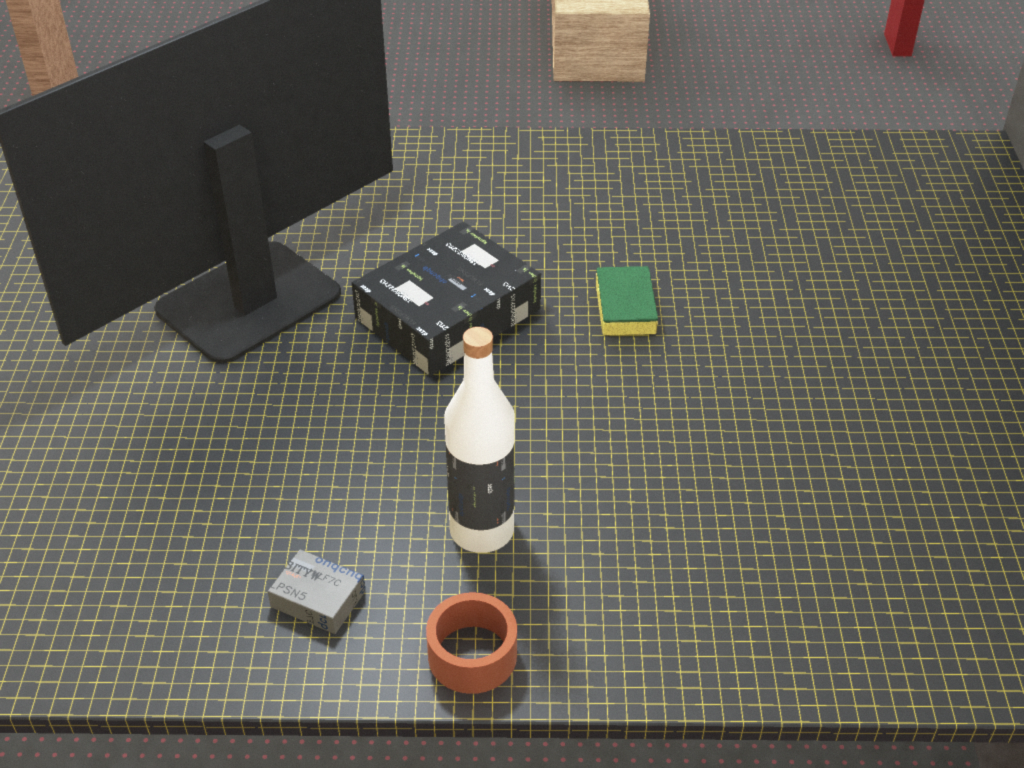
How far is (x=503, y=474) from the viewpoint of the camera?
1480 mm

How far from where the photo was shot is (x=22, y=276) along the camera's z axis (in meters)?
1.920

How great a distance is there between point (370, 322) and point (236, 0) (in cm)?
273.3

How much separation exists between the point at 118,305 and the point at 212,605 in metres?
0.435

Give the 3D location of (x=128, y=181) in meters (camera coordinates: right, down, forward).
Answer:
(-0.462, -0.244, 1.620)

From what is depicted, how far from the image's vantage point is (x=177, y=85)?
1.600 m

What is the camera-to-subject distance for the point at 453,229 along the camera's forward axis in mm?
1895

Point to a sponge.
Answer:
(626,300)

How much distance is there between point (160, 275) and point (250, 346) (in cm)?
15.3

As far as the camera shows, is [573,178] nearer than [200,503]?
No

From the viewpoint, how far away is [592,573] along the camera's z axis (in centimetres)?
153.6

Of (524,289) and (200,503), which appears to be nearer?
(200,503)

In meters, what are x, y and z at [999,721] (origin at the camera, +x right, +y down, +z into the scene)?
(0.506, 0.350, 1.397)

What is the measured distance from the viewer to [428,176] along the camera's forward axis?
209.9 cm

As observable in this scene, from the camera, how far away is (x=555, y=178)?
209.6cm

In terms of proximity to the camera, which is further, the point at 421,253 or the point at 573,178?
the point at 573,178

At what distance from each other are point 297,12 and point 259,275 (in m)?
0.357

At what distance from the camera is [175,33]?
407.8 centimetres

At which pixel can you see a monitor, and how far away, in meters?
(203, 170), 1.695 meters
